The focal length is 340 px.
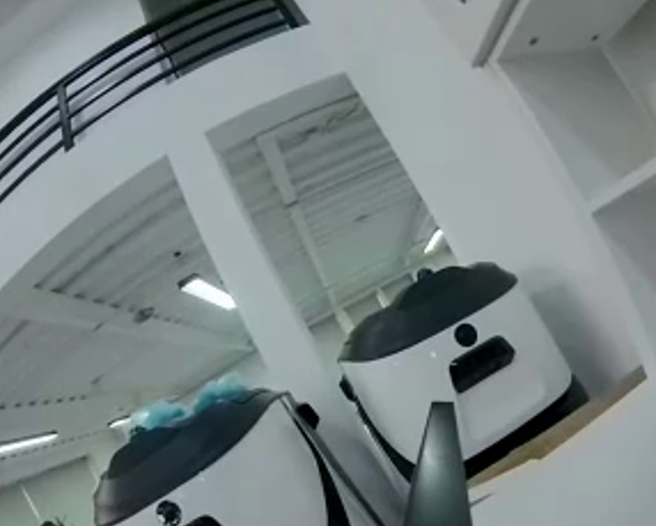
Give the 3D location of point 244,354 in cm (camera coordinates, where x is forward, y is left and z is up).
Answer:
(468.0, 115.6, -117.6)

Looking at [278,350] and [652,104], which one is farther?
[278,350]

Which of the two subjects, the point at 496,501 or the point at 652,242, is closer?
the point at 496,501

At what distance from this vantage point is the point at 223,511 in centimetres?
56.9

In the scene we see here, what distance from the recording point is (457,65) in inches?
37.40

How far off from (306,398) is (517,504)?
4.050ft

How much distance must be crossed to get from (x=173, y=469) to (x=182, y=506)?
2.88 inches

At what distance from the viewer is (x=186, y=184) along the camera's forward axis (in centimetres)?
177.9

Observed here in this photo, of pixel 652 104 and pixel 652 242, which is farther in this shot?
pixel 652 104

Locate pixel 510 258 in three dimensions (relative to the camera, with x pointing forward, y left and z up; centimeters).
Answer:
(107.9, -60.2, 4.3)

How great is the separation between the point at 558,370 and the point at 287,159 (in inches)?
98.63

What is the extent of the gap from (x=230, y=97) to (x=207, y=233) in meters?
0.760

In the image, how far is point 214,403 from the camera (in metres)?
0.755

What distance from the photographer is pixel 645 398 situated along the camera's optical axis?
0.914 feet

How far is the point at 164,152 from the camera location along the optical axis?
1848mm

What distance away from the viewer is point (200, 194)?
1.757 meters

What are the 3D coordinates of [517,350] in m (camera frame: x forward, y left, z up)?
(0.677, -0.419, -0.180)

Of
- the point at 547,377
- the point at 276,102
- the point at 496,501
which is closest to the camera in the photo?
the point at 496,501

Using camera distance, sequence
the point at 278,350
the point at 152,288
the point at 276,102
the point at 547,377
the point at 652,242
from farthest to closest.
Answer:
the point at 152,288 → the point at 276,102 → the point at 278,350 → the point at 547,377 → the point at 652,242

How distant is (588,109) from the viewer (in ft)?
1.338

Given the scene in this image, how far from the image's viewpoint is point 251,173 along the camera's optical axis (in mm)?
2755

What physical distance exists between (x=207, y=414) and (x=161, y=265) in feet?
8.811

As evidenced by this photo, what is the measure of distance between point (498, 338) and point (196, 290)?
290.3cm
